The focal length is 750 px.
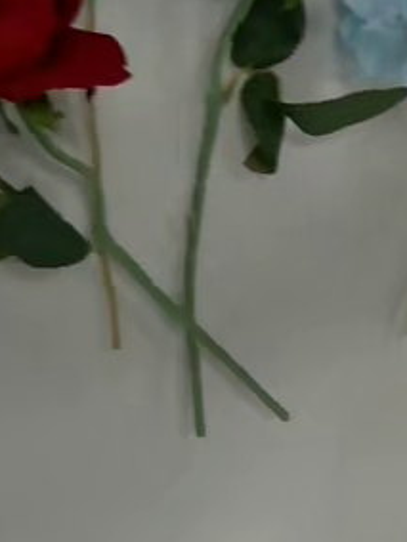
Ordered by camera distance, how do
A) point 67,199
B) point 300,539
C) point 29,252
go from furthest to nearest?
point 300,539
point 67,199
point 29,252

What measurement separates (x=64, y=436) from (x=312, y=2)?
0.248 metres

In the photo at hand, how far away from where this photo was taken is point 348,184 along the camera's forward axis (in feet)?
1.432

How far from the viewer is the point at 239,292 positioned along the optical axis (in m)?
0.403

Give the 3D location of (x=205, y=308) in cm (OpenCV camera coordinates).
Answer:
(0.1, 1.9, 39.1)

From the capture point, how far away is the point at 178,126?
1.151ft

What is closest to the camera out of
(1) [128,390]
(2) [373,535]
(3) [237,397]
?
(1) [128,390]

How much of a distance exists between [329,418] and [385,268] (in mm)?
105

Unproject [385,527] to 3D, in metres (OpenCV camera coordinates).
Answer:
(0.141, 0.201, 0.570)

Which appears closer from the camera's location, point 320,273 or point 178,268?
point 178,268

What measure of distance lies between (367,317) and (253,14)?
0.219m

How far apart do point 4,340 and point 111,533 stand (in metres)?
0.131

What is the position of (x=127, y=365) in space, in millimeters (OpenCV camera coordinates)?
(-36, 46, 367)

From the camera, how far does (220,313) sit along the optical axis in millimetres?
399

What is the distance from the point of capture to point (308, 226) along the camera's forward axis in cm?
42.4

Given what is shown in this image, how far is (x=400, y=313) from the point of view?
1.664 ft

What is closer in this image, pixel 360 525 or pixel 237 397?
pixel 237 397

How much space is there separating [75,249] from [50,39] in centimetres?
8.3

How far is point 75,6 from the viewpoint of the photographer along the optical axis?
0.256 meters

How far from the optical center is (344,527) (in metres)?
0.533

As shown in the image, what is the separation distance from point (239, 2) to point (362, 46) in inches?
3.05

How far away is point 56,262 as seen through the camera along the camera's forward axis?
29.4 cm

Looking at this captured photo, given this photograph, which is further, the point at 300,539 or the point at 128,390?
the point at 300,539
